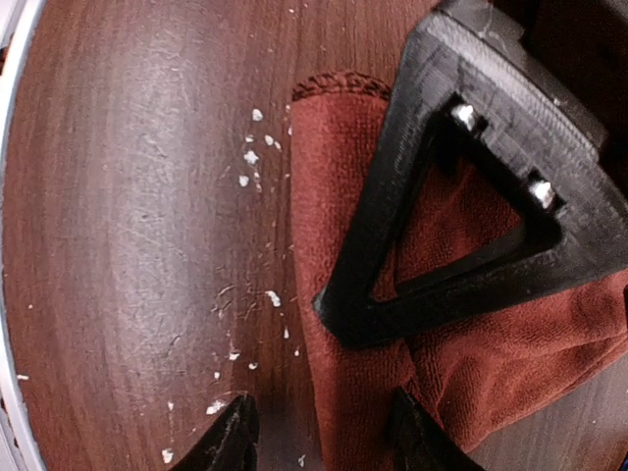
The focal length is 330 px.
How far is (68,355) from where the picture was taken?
0.309 ft

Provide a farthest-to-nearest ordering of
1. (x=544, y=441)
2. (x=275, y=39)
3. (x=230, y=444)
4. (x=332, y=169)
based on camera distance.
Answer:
(x=544, y=441)
(x=275, y=39)
(x=332, y=169)
(x=230, y=444)

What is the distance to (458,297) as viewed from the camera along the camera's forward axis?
0.220ft

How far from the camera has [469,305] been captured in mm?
66

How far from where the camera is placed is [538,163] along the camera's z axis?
0.164 ft

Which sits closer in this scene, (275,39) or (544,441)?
(275,39)

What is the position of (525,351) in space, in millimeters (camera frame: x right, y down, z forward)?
(83, 47, 110)

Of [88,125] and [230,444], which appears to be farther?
[88,125]

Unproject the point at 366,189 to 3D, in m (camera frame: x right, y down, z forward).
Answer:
(0.010, -0.009, 0.071)

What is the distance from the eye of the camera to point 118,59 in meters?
0.097

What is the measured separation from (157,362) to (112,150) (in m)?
0.075

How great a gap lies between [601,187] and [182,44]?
0.131 m

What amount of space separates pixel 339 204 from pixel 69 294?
100 millimetres

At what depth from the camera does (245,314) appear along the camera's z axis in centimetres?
10.6

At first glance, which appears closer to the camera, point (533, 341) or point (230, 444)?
point (230, 444)

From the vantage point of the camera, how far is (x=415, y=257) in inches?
4.25

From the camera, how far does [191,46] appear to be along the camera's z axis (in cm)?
10.2

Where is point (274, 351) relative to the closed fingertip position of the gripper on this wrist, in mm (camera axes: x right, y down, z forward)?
(-17, -14, 16)

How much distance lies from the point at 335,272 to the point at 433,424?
0.154 ft

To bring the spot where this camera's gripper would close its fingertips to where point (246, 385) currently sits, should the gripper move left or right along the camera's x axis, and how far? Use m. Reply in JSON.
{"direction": "left", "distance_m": 0.027}

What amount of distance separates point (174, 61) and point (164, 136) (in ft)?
0.096

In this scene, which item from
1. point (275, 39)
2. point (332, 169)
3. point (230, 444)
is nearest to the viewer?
point (230, 444)

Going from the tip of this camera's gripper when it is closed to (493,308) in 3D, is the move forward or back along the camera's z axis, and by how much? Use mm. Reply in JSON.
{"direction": "back", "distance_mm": 28}

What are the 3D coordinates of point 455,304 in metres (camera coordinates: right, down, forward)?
(0.030, 0.016, 0.068)

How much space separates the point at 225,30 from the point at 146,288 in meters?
0.096

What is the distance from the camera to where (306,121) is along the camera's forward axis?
90 mm

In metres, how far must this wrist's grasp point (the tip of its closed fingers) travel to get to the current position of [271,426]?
0.029
